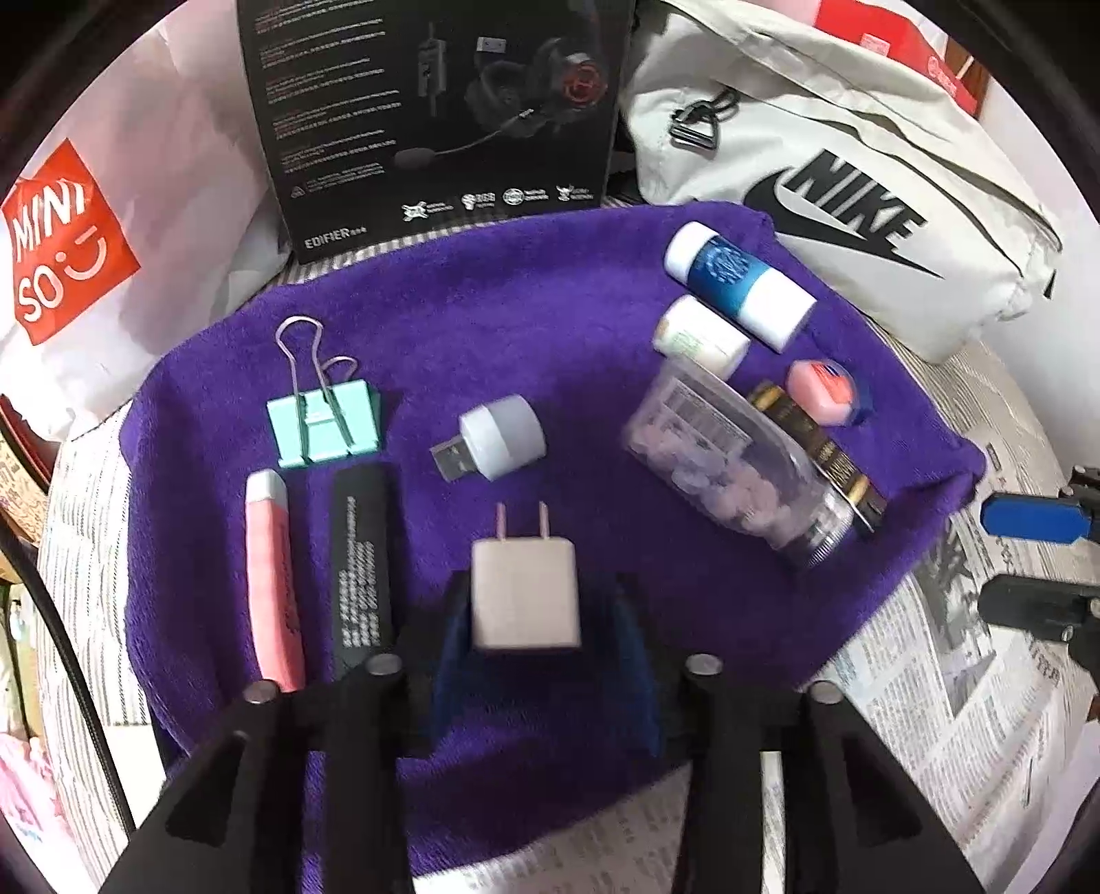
1. Point to the white plug adapter.
(524, 595)
2. distance from camera to the teal binder clip? (Unit: inches) Roughly is fine.
5
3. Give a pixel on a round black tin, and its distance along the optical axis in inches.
not visible
4. Point to the pink tube, then give the depth in inches.
(276, 578), 4 inches
5. Give a pixel on the purple towel, and its distance along the optical axis in inches.
(551, 331), 7 inches
